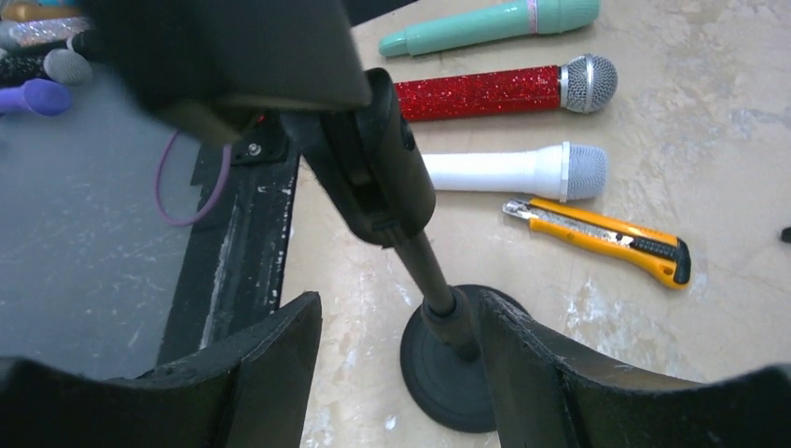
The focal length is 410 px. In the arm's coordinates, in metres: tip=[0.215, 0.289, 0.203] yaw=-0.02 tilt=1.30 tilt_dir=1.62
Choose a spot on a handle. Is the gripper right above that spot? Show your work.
Handle: pixel (668, 271)
Going straight down, the gripper lands at: (397, 301)
Error right in the image ≈ 0.163 m
Error up in the image ≈ 0.063 m
Image right, in the arm's axes = (cos(yaw), sin(yaw)) = (cos(-0.02), sin(-0.02)) = (1.000, -0.020)
Image up, in the arm's axes = (-sin(yaw), cos(yaw)) = (0.020, 1.000)
Move = error right * image right + error up * image up = 0.163 * (1.000, -0.020) + 0.063 * (0.020, 1.000) = (0.164, 0.060) m
Target = tip + move = (0.215, 0.289) + (0.164, 0.060) = (0.379, 0.349) m
Distance to move = sqrt(0.164^2 + 0.060^2) = 0.175 m
Lined up (within 0.02 m)? 0.175 >= 0.02, so no
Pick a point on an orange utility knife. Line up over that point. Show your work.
Orange utility knife: pixel (600, 233)
Going straight down, the gripper lands at: (397, 301)
Error right in the image ≈ 0.123 m
Error up in the image ≈ 0.098 m
Image right, in the arm's axes = (cos(yaw), sin(yaw)) = (cos(-0.02), sin(-0.02)) = (1.000, -0.020)
Image up, in the arm's axes = (-sin(yaw), cos(yaw)) = (0.020, 1.000)
Move = error right * image right + error up * image up = 0.123 * (1.000, -0.020) + 0.098 * (0.020, 1.000) = (0.125, 0.096) m
Target = tip + move = (0.215, 0.289) + (0.125, 0.096) = (0.340, 0.385) m
Distance to move = sqrt(0.125^2 + 0.096^2) = 0.158 m
Lined up already (within 0.02 m)? 0.158 >= 0.02, so no
